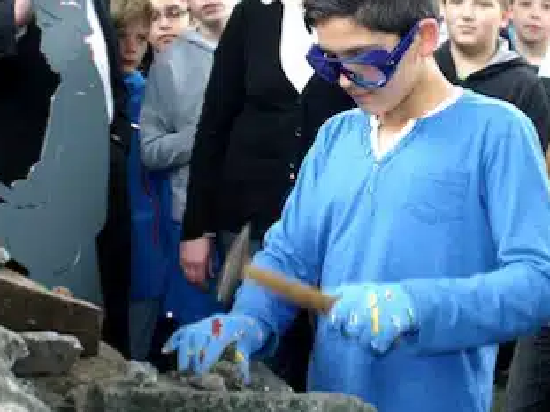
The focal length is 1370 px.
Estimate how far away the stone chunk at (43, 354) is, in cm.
244.7
